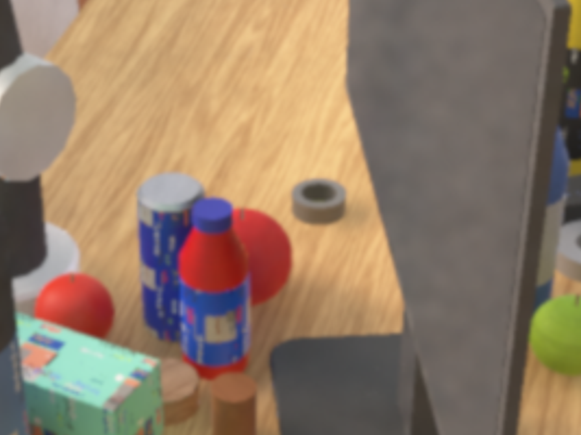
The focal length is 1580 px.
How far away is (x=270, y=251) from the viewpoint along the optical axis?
1278 millimetres

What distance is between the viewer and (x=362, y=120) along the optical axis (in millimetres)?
1254

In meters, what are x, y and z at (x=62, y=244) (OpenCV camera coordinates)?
(-0.193, 0.023, 1.330)

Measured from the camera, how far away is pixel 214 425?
1.164 metres

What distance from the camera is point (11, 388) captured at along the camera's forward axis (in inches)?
40.95

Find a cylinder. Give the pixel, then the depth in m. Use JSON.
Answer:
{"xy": [233, 412], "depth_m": 1.146}

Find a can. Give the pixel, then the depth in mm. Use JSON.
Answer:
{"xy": [164, 249], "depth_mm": 1221}

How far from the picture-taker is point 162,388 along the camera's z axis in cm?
119.1

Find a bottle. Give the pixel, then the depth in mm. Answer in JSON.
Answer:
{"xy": [214, 292], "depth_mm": 1190}

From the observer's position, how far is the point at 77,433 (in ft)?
3.692

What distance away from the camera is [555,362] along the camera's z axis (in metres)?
1.227

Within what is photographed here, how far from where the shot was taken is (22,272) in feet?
4.227
